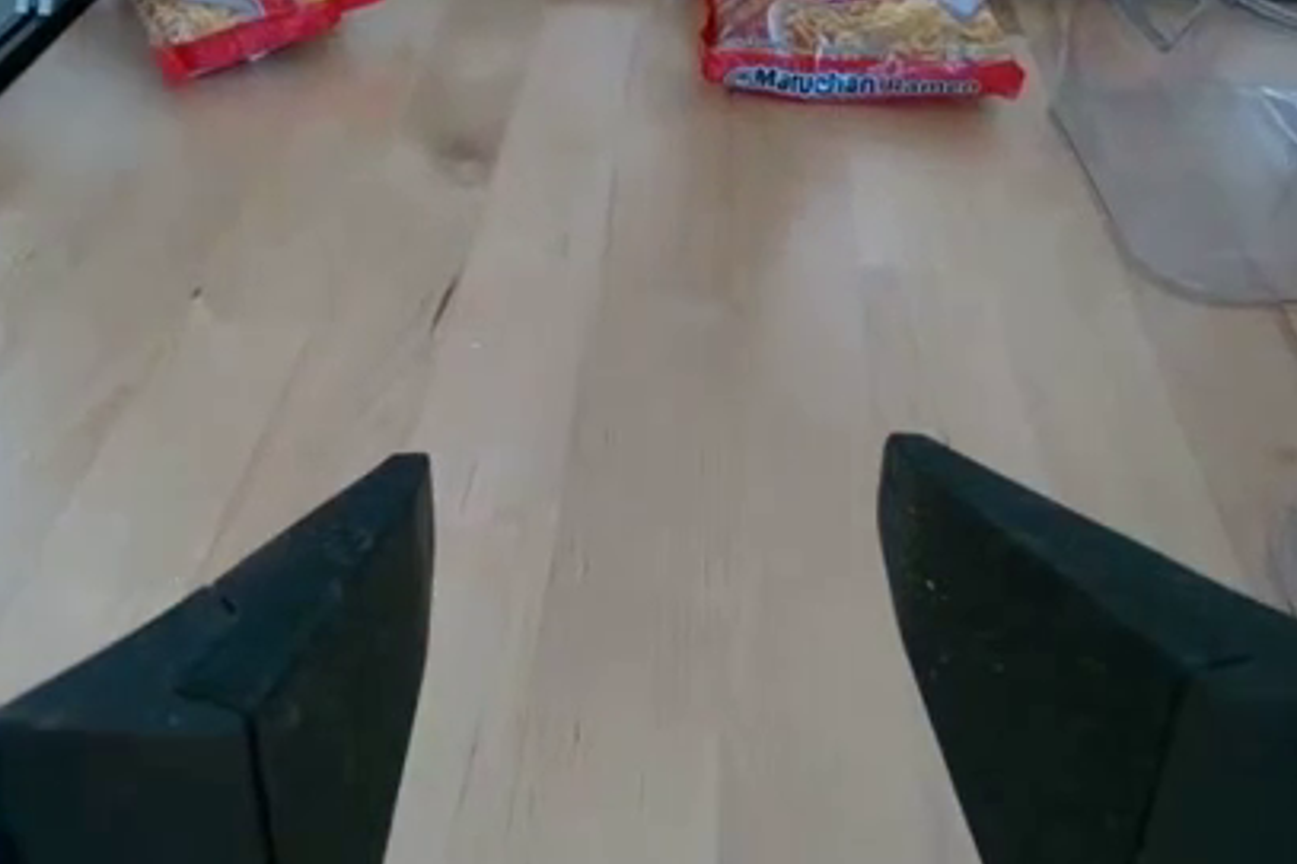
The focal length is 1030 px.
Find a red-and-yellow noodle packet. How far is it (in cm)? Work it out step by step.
Position in the image: (858, 27)
Edge pixels: (705, 22), (999, 22)
Size in the image = 999 − 705 = 294 px
True size ≈ 12.7 cm
Distance = focal length × true size ÷ size in the image = 1030 × 12.7 ÷ 294 = 44.5 cm
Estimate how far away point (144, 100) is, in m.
0.456
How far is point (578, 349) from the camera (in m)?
0.342
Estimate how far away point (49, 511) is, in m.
0.294
